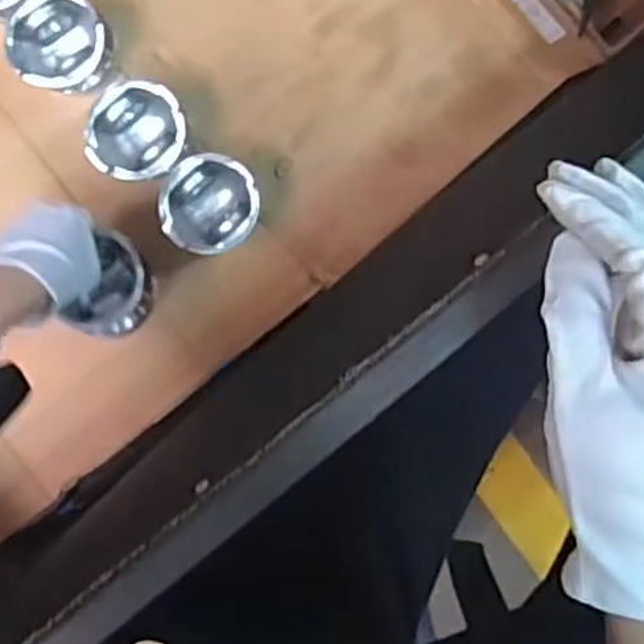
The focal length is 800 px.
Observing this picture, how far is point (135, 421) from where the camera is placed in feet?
2.483

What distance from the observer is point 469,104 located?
2.419ft

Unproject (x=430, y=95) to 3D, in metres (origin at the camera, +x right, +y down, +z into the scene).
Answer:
(0.099, -0.211, 0.734)

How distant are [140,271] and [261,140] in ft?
0.610

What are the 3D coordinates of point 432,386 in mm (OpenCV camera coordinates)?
(67, 37, 526)

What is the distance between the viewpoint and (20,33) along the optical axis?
0.639 meters

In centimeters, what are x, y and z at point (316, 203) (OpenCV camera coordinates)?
(-0.7, -11.3, 74.5)

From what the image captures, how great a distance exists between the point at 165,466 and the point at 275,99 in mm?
339

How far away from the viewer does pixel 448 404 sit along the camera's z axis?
0.525 meters

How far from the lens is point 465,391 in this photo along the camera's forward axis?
524mm

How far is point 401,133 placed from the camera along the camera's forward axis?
0.740 m

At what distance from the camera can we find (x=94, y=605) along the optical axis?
1.310ft

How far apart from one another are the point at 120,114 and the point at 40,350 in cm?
23.9

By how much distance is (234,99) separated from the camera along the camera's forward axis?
0.718 meters

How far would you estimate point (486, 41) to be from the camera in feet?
2.390

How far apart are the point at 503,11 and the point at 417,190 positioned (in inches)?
7.11
